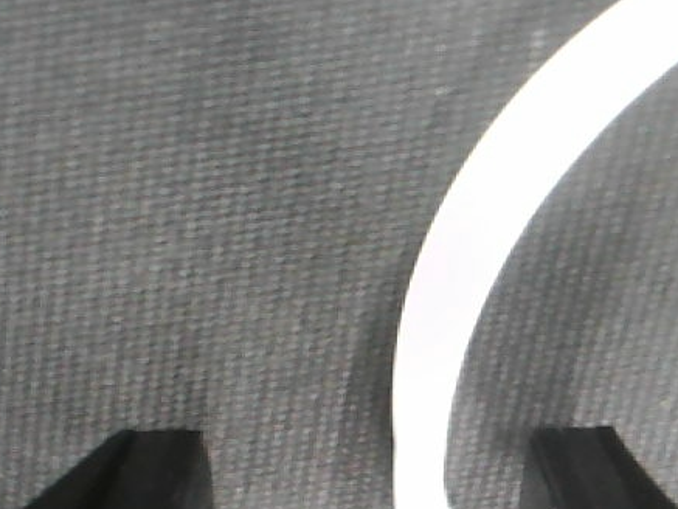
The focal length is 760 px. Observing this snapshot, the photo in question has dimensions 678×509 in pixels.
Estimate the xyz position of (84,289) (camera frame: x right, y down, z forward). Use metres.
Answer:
(-0.043, 0.006, 0.130)

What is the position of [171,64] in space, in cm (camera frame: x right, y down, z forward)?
(-2.6, -3.0, 12.1)

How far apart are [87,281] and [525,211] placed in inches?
2.88

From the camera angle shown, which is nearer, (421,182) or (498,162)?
(498,162)

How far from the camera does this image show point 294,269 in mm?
129

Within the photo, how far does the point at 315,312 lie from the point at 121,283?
0.108 feet

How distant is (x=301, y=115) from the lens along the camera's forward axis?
4.81 inches

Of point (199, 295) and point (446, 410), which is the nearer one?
point (446, 410)

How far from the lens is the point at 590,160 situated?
0.399 feet

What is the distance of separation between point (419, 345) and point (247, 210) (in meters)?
0.04

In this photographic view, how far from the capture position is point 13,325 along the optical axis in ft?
0.43

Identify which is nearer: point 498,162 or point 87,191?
point 498,162

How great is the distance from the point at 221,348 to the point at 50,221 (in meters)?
0.04

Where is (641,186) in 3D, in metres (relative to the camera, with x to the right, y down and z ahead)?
(0.048, -0.011, 0.122)

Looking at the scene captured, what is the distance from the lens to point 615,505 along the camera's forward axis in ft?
0.29

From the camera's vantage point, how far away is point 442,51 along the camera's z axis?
4.67 inches

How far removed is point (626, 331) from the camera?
0.423 feet

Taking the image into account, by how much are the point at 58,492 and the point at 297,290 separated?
5.2 cm

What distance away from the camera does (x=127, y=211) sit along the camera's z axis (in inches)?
5.00

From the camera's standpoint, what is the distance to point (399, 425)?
0.11m

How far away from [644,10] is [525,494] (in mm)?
67
